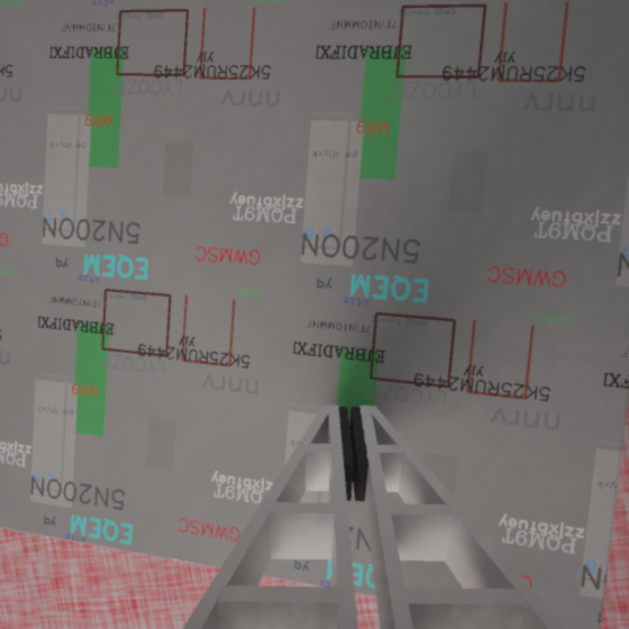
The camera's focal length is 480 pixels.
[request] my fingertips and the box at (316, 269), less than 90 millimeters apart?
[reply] Yes.
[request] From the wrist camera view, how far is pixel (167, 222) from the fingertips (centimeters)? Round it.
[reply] My estimate: 7 centimeters.
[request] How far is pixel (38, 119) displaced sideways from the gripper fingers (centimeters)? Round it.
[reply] About 8 centimeters left, I think.
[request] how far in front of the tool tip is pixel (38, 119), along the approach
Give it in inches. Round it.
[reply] Approx. 2 inches.
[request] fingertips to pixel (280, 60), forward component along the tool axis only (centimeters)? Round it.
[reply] Estimated 4 centimeters.
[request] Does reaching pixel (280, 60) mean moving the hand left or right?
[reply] Left, judging by the image.
